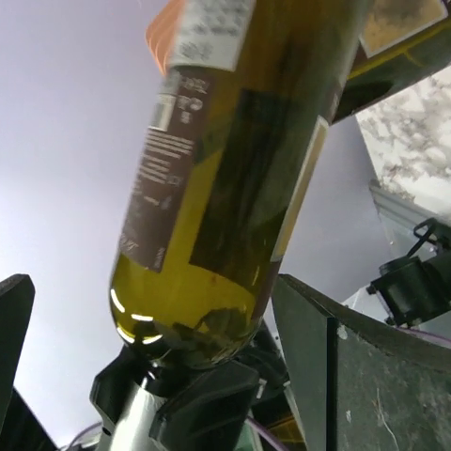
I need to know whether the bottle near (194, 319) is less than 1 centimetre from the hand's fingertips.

no

